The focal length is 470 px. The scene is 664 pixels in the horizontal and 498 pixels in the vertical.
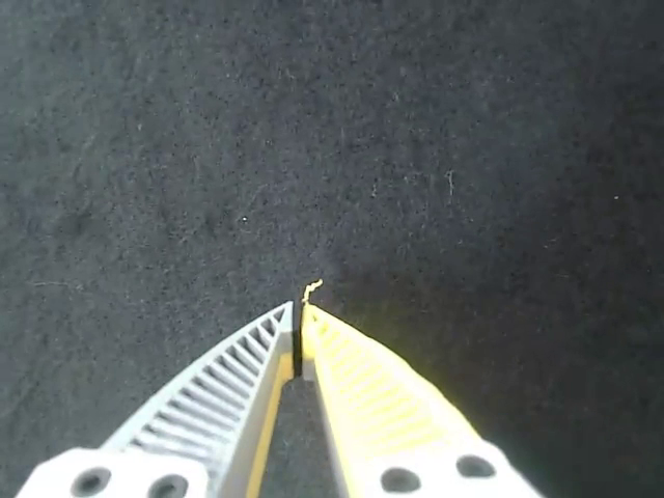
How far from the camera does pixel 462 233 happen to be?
0.14 meters

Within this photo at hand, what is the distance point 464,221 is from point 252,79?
8.7 centimetres

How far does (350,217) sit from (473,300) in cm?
4.5

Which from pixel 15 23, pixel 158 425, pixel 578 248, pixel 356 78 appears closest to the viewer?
pixel 158 425

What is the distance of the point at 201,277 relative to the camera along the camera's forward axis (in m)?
0.16

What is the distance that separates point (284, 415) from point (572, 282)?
93 mm

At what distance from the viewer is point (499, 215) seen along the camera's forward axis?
5.51 inches

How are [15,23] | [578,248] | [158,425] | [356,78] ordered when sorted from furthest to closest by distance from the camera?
1. [15,23]
2. [356,78]
3. [578,248]
4. [158,425]

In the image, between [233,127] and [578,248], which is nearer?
[578,248]

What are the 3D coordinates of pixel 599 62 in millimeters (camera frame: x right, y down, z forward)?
(82, -53, 139)

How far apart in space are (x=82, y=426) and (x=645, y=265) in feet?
0.60

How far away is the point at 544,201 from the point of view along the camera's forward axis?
13.7 cm

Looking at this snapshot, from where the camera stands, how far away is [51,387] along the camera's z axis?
0.549ft

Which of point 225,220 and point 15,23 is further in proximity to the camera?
point 15,23

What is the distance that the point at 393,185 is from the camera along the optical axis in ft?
0.49

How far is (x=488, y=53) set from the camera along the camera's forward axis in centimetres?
14.7

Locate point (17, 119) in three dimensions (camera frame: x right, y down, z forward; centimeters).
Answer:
(-12.0, -4.8, 18.7)

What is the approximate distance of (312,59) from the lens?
161 millimetres

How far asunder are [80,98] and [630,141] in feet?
0.61

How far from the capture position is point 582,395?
0.13 metres

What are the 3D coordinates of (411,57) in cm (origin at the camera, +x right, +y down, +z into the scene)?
(2.9, -5.9, 15.3)

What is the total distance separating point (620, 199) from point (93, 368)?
17.5cm
